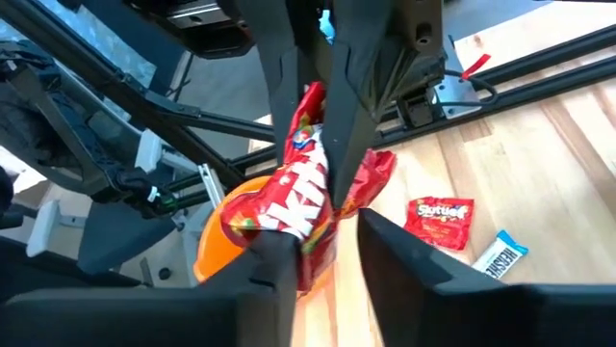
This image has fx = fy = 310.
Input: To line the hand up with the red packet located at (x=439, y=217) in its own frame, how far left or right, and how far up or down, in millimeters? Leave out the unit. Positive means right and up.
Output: (165, -147)
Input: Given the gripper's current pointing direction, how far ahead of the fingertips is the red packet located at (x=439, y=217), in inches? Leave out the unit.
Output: 10.7
